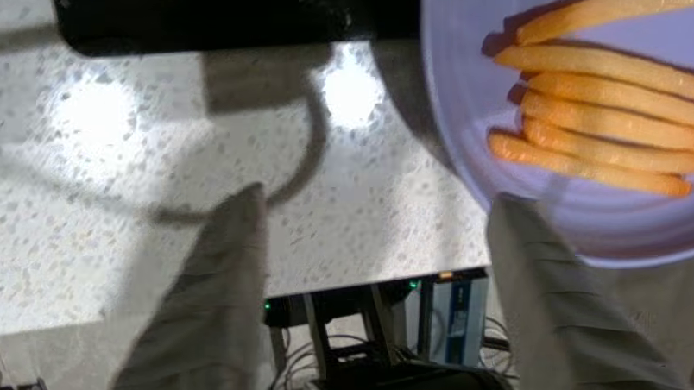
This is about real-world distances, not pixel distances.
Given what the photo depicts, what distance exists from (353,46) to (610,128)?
3.92 inches

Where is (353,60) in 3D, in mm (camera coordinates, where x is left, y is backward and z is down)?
(-2, -201, -46)

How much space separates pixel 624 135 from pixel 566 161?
0.024 m

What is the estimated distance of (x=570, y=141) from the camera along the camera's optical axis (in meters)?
0.211

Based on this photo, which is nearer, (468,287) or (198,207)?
(198,207)

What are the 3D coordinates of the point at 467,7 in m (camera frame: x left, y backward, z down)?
(-0.039, -0.192, -0.061)

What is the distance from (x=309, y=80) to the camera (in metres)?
0.199

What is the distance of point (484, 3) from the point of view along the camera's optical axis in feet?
0.638

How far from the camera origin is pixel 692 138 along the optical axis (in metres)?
0.222

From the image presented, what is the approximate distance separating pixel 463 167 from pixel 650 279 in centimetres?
145.5

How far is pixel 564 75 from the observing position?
0.203m

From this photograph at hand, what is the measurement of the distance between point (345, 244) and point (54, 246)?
110 mm

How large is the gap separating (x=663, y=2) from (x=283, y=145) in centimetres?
13.8

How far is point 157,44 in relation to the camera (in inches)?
7.01

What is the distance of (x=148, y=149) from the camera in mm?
195

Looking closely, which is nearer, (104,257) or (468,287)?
(104,257)

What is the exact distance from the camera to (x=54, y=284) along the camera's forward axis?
205 millimetres

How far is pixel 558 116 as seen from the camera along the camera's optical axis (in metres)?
0.206

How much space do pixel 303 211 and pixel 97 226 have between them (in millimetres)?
76

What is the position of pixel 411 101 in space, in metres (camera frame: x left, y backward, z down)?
(-0.023, -0.213, -0.034)
